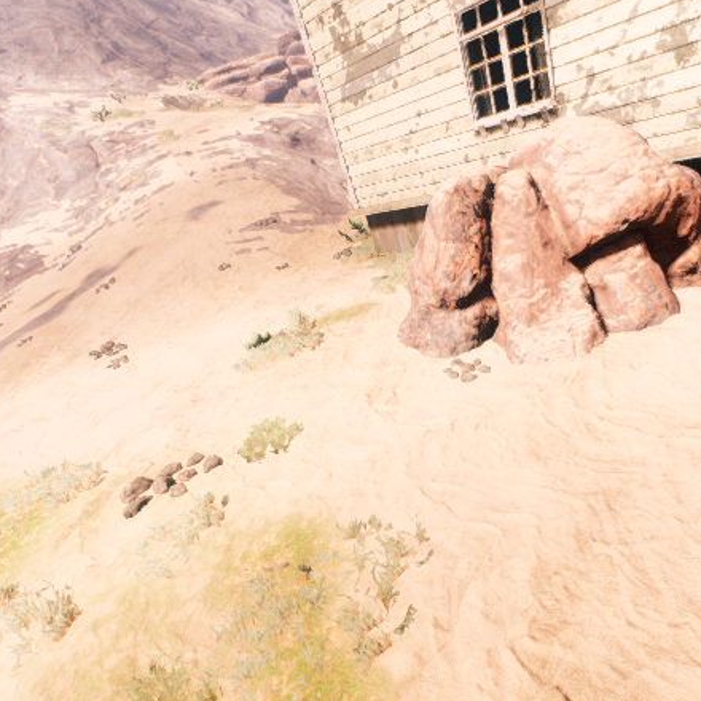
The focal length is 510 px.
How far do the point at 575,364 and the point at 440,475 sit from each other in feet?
5.74

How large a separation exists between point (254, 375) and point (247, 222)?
35.3 ft

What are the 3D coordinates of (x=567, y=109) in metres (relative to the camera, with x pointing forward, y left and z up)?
(7.07, -2.95, 3.19)

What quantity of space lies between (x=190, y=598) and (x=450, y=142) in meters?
7.85

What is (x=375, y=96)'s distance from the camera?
945 centimetres

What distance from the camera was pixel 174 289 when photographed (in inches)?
532

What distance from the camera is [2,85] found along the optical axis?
35.5 metres

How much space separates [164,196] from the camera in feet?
67.4

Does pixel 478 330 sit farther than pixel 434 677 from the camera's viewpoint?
Yes

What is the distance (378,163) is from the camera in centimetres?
1008

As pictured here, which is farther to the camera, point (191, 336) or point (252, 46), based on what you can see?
point (252, 46)

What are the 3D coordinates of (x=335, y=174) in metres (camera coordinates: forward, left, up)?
(22.32, 0.50, 7.10)

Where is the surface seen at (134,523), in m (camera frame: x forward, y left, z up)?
(4.30, 1.80, -1.48)

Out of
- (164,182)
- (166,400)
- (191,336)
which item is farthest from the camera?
(164,182)

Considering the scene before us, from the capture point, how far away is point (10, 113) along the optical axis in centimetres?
3061

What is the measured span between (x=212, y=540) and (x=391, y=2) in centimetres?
831

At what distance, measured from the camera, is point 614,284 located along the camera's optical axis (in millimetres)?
4738

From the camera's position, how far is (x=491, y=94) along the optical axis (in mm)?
7868

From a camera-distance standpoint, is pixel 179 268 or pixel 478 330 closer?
pixel 478 330

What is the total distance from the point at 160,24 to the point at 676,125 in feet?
152

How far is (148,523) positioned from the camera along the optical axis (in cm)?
421

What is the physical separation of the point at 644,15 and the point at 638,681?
22.8ft

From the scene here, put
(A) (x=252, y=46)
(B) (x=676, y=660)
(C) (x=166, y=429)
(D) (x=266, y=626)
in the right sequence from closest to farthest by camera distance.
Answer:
(B) (x=676, y=660) → (D) (x=266, y=626) → (C) (x=166, y=429) → (A) (x=252, y=46)
